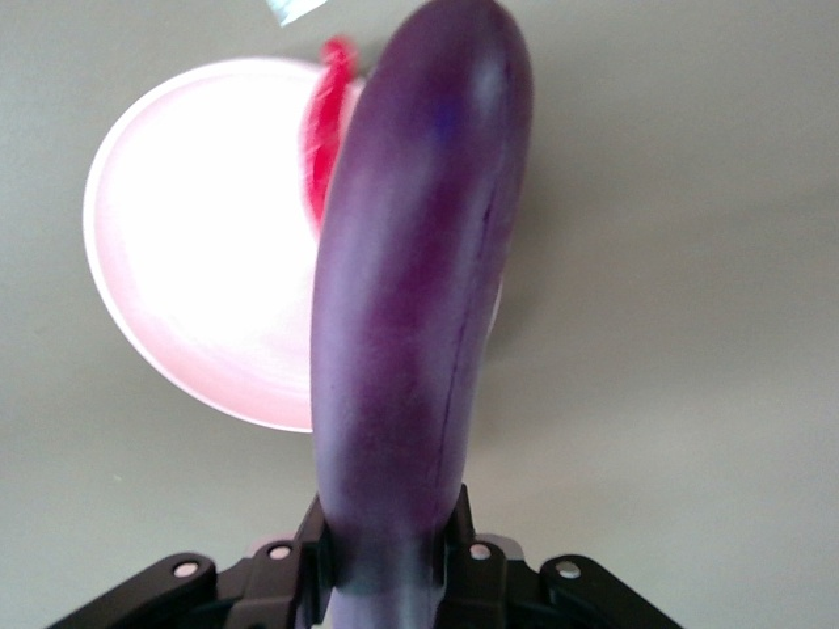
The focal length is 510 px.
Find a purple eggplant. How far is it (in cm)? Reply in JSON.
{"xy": [429, 171], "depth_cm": 9.6}
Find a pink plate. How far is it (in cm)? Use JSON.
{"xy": [202, 239], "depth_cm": 26.0}
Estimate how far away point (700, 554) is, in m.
0.387
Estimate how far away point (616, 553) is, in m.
0.391
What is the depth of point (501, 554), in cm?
11.7
